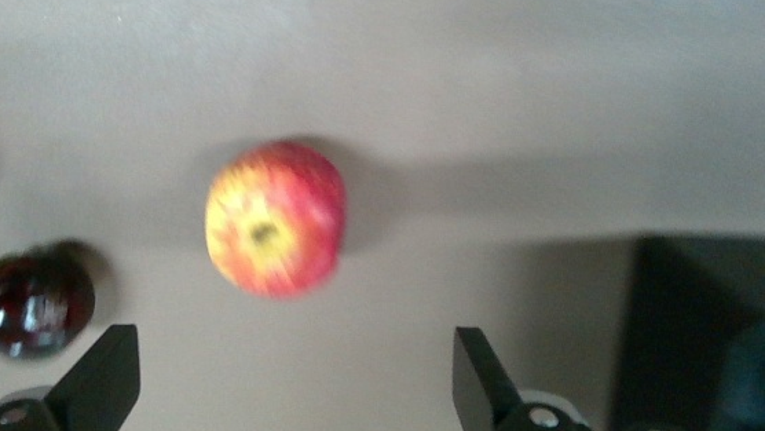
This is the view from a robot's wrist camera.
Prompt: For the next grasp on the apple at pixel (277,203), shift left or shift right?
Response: Left

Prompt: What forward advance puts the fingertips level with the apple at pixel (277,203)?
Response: 3.0 in

